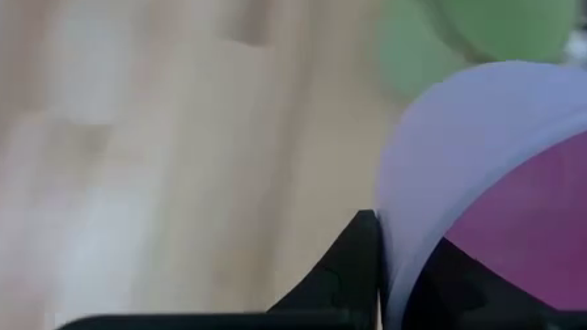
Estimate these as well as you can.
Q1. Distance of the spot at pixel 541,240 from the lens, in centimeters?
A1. That's 12.7 centimeters.

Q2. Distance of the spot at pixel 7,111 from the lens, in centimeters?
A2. That's 27.6 centimeters.

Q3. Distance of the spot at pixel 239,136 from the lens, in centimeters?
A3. That's 30.0 centimeters.

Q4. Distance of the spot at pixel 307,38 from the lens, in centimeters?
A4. That's 31.9 centimeters.

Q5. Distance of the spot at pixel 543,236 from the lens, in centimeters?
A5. That's 12.7 centimeters.

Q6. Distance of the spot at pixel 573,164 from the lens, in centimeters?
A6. That's 12.0 centimeters.

